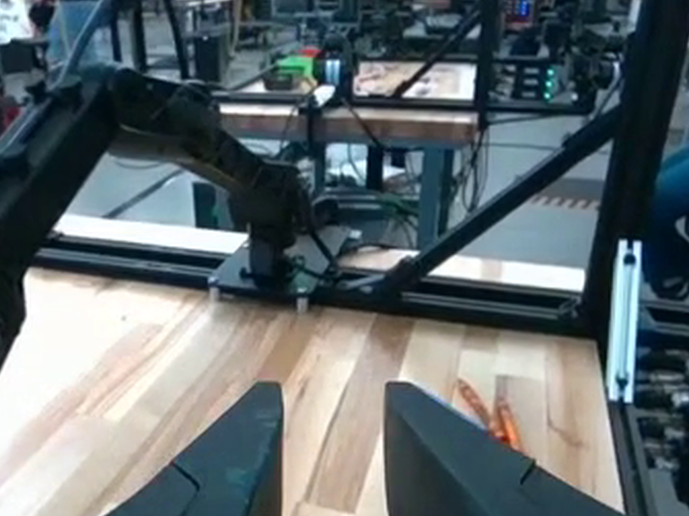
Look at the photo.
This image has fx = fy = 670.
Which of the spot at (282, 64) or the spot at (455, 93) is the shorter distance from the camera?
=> The spot at (455, 93).
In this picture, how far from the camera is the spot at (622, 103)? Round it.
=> About 62 centimeters.
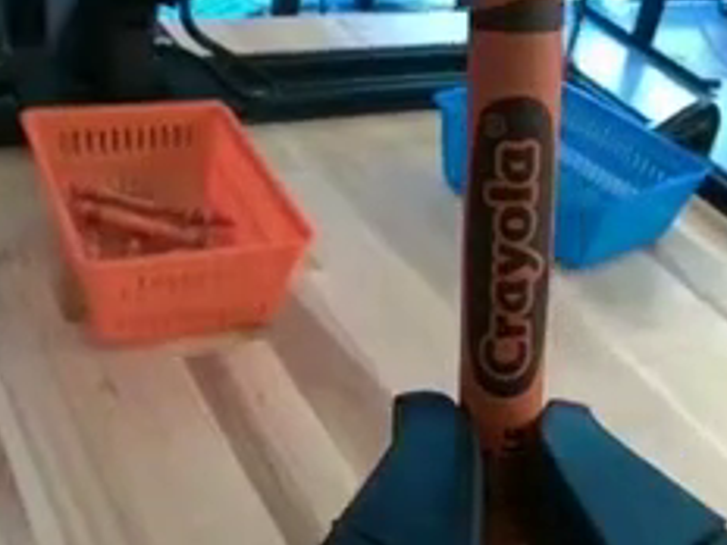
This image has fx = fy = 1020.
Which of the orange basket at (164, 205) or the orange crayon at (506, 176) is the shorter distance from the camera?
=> The orange crayon.
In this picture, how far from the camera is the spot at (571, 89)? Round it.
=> About 71 centimeters.
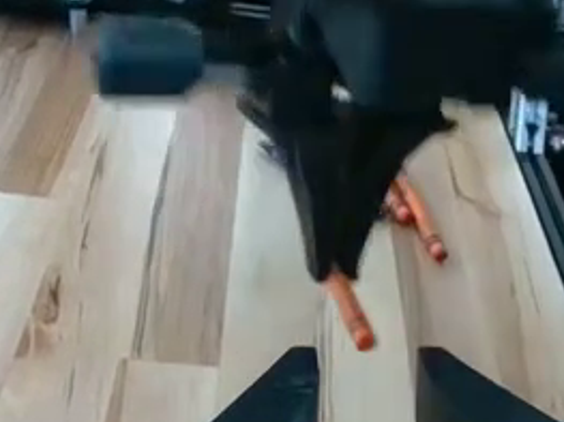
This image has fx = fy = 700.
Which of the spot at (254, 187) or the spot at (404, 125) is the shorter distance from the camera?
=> The spot at (404, 125).
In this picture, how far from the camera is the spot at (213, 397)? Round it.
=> About 29 centimeters.
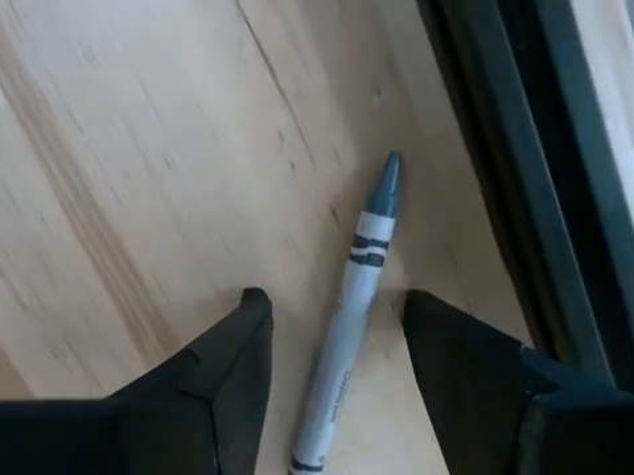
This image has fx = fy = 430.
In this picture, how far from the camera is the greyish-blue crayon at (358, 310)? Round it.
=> About 10 centimeters.
